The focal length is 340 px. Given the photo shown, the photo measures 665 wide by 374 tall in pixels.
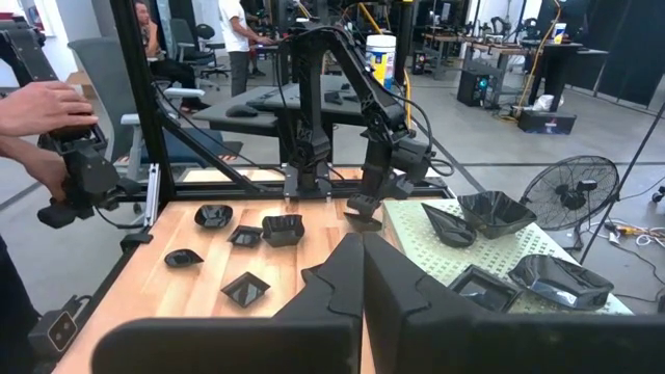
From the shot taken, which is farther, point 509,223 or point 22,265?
point 22,265

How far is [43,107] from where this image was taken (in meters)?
0.50

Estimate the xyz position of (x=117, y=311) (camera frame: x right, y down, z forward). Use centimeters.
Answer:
(-34.5, 19.8, 54.6)

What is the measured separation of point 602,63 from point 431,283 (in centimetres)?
557.6

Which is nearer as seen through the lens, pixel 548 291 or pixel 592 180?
pixel 548 291

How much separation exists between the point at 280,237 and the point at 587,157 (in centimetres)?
192.4

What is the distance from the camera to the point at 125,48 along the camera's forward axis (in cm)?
67.6

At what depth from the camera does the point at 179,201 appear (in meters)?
0.86

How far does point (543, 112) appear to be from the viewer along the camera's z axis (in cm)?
381.8

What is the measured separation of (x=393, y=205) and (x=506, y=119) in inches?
172.52

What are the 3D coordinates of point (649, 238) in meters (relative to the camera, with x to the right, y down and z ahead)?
(2.067, 0.316, 2.164)

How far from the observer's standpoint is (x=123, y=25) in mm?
659

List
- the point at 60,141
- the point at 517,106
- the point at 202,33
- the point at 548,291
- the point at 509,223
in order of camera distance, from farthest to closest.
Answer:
the point at 202,33 → the point at 517,106 → the point at 60,141 → the point at 509,223 → the point at 548,291

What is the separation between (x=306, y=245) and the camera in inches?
27.90

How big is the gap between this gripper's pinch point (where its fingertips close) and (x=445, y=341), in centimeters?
6.2

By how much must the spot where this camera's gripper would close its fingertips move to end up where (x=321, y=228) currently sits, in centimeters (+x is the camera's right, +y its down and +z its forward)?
(-2.8, 6.9, 65.4)

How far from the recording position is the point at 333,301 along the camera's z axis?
63mm

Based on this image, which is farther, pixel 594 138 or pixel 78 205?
pixel 594 138

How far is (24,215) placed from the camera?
7.359 ft

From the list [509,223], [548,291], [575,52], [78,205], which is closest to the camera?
[548,291]

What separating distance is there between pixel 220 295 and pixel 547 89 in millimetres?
4499

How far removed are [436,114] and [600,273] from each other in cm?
297.1

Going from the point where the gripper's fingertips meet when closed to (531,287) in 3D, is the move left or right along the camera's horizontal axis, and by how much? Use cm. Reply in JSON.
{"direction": "right", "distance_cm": 22.0}

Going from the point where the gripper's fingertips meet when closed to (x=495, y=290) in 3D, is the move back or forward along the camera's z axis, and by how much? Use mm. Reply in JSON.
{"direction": "forward", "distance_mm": 276}

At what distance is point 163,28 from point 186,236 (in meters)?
5.01

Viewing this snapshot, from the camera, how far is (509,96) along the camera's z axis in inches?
188.80

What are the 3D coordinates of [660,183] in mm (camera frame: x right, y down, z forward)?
(2825, -51, 2865)
